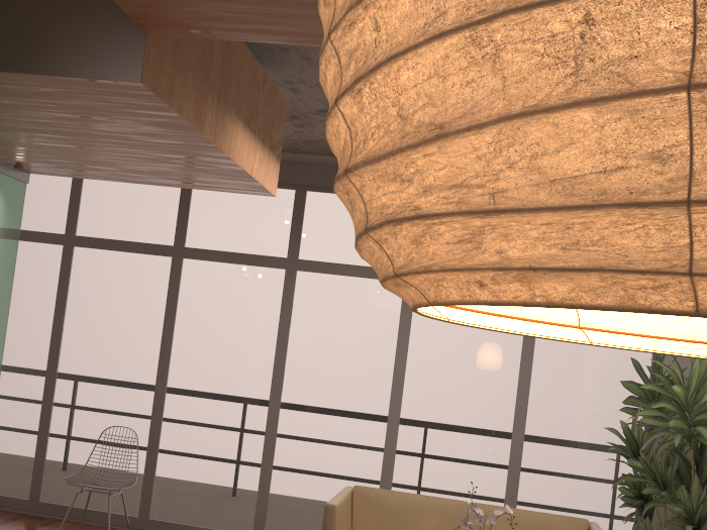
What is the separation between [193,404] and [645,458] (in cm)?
377

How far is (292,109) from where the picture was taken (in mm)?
6334

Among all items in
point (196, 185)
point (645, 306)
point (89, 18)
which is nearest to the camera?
point (645, 306)

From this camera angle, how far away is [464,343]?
7.33 m

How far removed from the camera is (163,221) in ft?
25.7

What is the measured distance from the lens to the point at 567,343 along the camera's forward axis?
23.7ft

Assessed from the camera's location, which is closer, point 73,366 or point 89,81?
point 89,81

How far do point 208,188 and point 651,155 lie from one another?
5206 mm

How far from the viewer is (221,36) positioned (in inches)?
125

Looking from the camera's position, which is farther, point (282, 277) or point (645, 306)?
point (282, 277)

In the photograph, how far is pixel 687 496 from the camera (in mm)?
5407

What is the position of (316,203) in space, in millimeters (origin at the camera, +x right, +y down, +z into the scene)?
(-316, -522, 7648)

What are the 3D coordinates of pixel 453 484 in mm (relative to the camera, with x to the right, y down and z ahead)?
(820, 1793, 7212)

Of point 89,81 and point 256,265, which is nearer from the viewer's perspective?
point 89,81

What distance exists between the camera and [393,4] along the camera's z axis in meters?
0.29

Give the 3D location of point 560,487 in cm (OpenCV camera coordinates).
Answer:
(166, 179, 709)

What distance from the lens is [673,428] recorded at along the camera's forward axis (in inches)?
219

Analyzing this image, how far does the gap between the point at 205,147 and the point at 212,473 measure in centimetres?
406

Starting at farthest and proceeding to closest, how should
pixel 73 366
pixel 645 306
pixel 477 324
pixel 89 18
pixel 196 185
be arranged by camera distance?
pixel 73 366 → pixel 196 185 → pixel 89 18 → pixel 477 324 → pixel 645 306

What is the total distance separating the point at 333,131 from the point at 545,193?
129 mm

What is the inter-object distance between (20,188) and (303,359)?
2.87m

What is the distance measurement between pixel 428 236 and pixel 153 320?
7.65 meters

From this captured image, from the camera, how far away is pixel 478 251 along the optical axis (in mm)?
284
